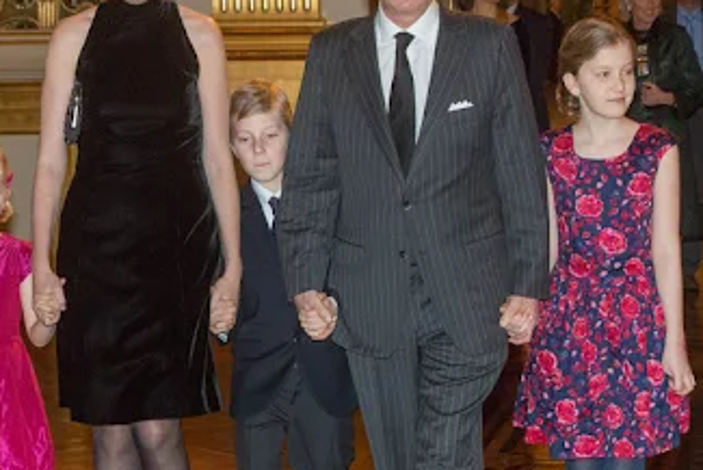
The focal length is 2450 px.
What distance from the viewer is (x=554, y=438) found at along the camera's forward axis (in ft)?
17.4

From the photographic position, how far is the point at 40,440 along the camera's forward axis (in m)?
5.38

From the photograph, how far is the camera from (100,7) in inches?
200

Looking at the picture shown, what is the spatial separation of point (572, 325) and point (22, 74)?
312 inches

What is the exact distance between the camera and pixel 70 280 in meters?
5.08

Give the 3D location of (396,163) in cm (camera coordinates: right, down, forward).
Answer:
(9, -15, 500)

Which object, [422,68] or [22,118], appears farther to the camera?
[22,118]

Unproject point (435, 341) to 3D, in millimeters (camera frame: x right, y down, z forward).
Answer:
(173, 218, 5047)

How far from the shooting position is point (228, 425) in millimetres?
8727

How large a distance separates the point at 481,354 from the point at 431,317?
127mm

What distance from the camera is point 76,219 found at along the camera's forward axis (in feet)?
16.6

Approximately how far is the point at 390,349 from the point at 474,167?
16.2 inches

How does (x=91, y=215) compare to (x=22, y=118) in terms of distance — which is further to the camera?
(x=22, y=118)

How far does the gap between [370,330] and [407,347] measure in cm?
8

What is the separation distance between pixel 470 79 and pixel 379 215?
33 cm

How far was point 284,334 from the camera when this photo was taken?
17.8 feet

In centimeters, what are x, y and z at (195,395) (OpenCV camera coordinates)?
(-33, 34, 513)

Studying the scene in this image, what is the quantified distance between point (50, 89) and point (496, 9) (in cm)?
492

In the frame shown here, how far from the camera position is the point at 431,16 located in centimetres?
508

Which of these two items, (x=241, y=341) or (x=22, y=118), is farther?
(x=22, y=118)

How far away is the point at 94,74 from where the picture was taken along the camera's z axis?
5040 mm
